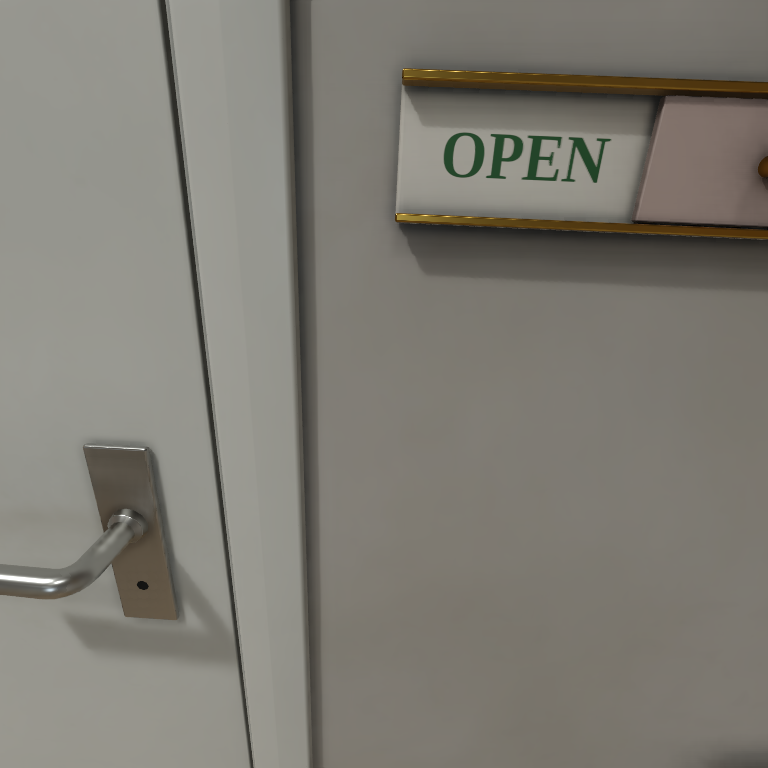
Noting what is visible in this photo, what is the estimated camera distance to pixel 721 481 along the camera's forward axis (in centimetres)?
24.6

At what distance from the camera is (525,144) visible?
184 millimetres

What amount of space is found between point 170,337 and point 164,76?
0.128 m

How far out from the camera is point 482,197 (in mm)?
192

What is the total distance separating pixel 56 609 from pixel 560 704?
406 mm

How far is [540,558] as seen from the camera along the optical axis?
27.2cm

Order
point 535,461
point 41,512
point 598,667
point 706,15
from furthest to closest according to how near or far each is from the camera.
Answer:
point 598,667 → point 41,512 → point 535,461 → point 706,15

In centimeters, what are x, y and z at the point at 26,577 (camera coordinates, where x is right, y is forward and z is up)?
(-19.7, 22.2, -10.7)

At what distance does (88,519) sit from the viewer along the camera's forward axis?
0.283 meters

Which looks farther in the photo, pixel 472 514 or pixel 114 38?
pixel 472 514

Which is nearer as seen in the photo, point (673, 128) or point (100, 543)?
point (673, 128)

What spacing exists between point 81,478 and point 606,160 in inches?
14.12

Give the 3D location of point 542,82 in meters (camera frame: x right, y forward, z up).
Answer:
(0.066, 0.168, 0.126)

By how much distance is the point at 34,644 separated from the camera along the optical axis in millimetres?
330

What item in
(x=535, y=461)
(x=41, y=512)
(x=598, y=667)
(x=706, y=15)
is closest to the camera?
(x=706, y=15)

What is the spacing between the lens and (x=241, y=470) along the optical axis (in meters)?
0.247

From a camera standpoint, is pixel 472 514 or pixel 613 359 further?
pixel 472 514

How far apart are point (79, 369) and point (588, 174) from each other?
0.298 meters

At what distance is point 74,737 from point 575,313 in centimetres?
55.6

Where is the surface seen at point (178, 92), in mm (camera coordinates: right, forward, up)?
(-97, 190, 137)

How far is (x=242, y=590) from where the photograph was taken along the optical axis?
28.3 cm

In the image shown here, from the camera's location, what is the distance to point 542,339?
0.722 ft

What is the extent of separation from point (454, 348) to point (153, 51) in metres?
0.202
